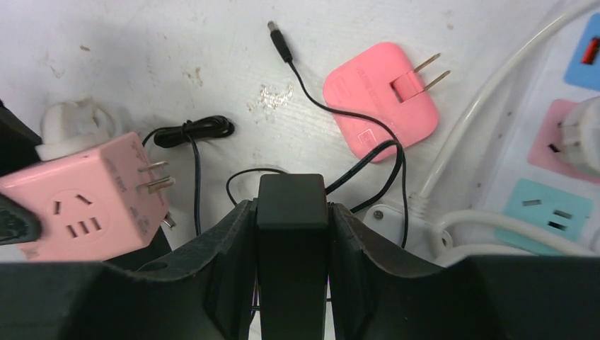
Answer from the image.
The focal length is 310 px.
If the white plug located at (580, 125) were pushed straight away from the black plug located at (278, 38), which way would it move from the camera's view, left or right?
Right.
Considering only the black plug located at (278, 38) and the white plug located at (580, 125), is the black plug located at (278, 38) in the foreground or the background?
The background.
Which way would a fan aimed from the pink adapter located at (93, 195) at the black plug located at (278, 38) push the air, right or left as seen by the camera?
Right.
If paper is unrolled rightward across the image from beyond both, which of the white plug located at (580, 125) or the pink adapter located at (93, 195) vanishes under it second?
The white plug.
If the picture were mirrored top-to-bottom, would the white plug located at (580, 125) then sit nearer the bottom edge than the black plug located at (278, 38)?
No.
